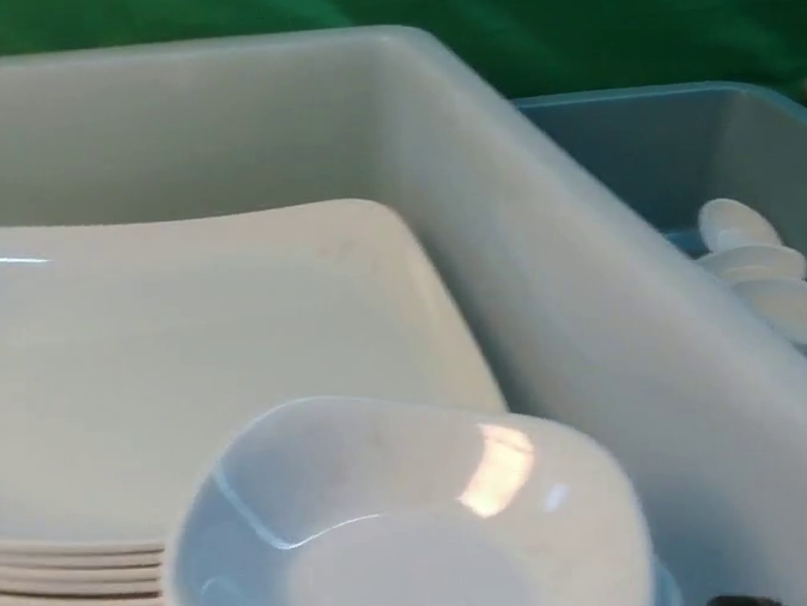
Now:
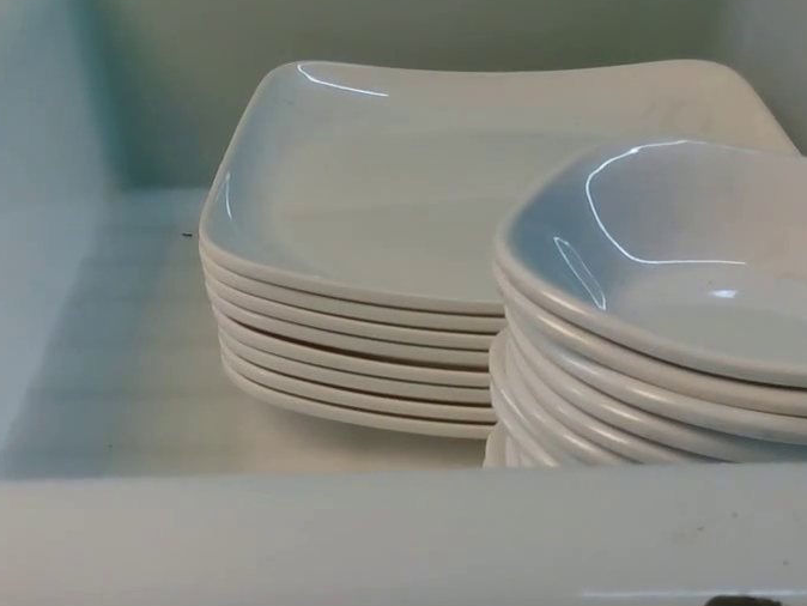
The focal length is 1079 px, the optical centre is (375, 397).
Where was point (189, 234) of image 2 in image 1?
out of view
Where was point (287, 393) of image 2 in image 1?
out of view
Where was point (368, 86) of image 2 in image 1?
[47, 251]
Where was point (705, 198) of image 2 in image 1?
[360, 449]
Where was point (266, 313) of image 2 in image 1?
out of view
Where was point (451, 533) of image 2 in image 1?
out of view
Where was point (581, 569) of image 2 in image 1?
out of view
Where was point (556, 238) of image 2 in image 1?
[230, 519]
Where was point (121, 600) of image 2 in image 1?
out of view
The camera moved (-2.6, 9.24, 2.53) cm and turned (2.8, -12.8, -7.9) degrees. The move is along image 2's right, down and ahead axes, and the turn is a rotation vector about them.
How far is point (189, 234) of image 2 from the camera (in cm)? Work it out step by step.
Same point in image 1: out of view, so can't triangulate
Estimated depth ≈ 55.8 cm
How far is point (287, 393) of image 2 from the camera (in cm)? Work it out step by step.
Same point in image 1: out of view, so can't triangulate
Estimated depth ≈ 37.7 cm
